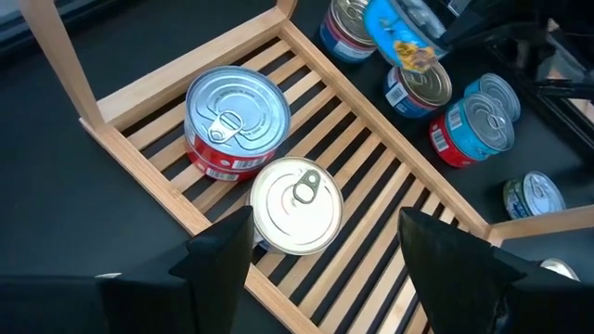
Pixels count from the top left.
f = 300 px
1. After a vertical cut through the gripper's center, which piece, right or left, should I keep to get rid of the silver lid at (489, 121)? Answer in JSON.
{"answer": "left"}
2. Reading the photo right to left like a line of Arabic text, do you come to the silver lid at (489, 121) before or after the photo's centre? Answer in JSON.
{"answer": "before"}
